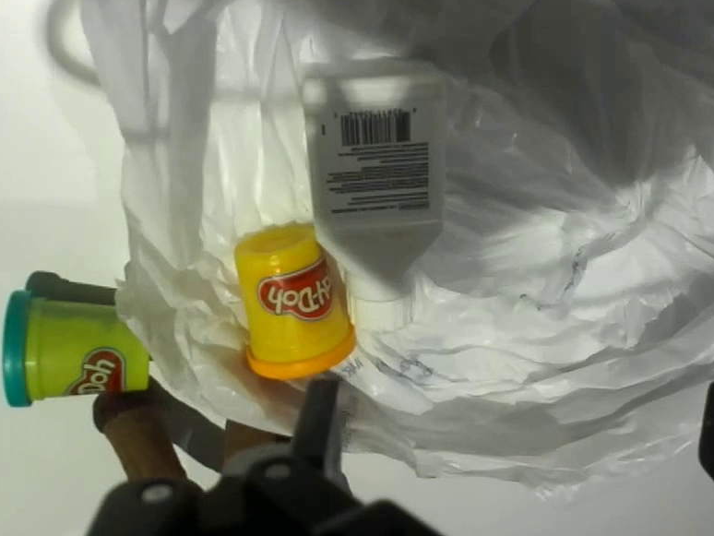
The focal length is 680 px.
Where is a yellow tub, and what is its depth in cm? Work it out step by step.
Location: (292, 299)
Endpoints: (244, 309), (345, 294)
Size in the image = √((345 − 244)² + (309 − 294)²) = 102 px
True size ≈ 4.5 cm
Depth = focal length × true size ÷ size in the image = 680 × 4.5 ÷ 102 = 30.0 cm
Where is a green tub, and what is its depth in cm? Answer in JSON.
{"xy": [66, 345], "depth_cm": 28.0}
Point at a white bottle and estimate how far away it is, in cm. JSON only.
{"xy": [374, 179], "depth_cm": 27.2}
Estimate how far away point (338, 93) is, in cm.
25.5
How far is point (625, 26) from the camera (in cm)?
28.2
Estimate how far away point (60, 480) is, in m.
0.38
